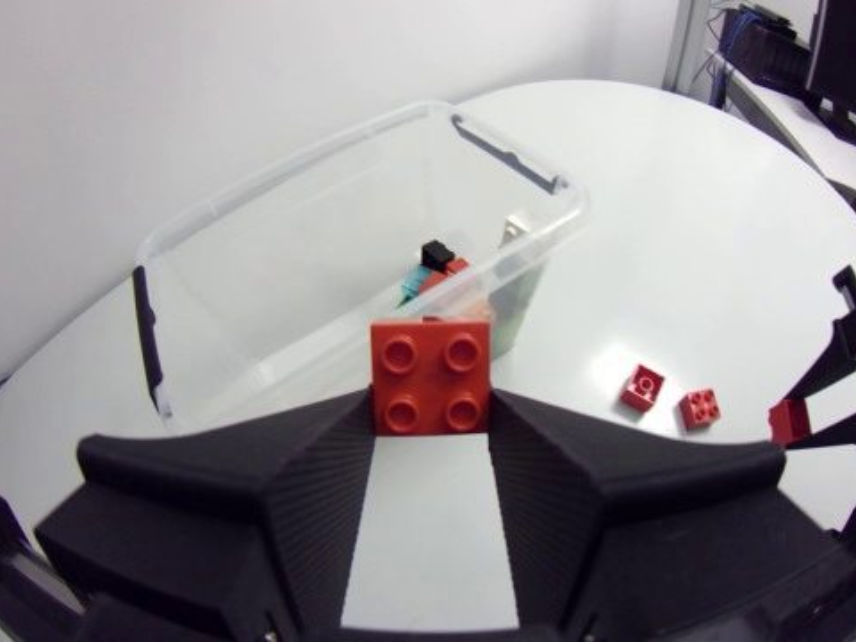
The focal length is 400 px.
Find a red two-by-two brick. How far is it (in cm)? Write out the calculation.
Pixel: (432, 377)
Edges: (371, 377), (489, 377)
Apparent span = 489 - 371 = 118 px
Real span ~ 3.1 cm
Depth = focal length * real span / apparent span = 400 * 3.1 / 118 = 10.5 cm
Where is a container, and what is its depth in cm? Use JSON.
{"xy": [323, 268], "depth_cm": 36.2}
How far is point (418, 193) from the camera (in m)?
0.376
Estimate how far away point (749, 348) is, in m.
0.342
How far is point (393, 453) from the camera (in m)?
0.320
